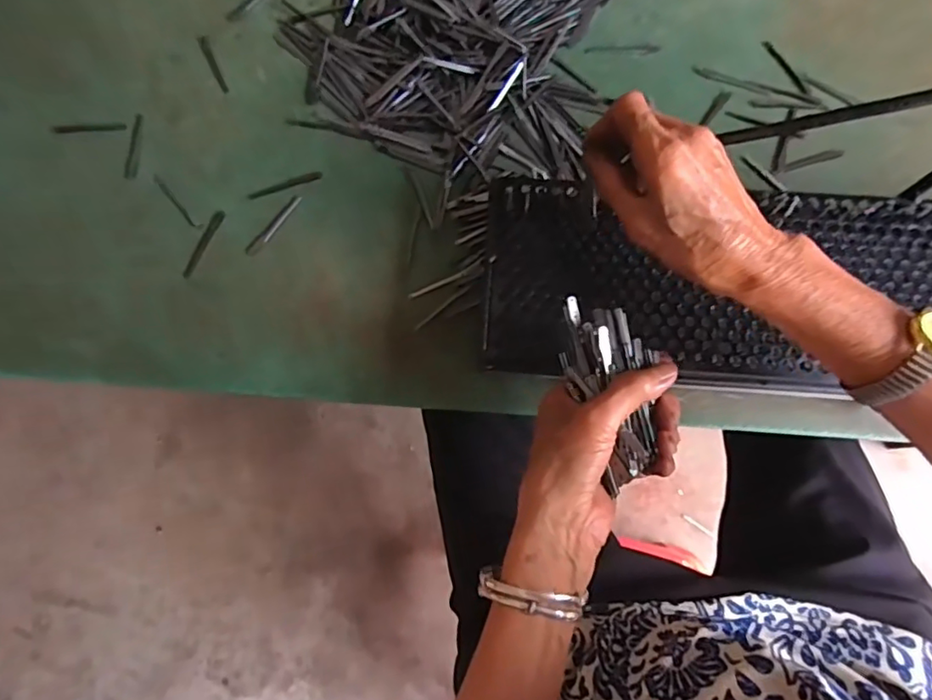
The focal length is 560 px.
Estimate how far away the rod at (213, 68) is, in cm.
53.4
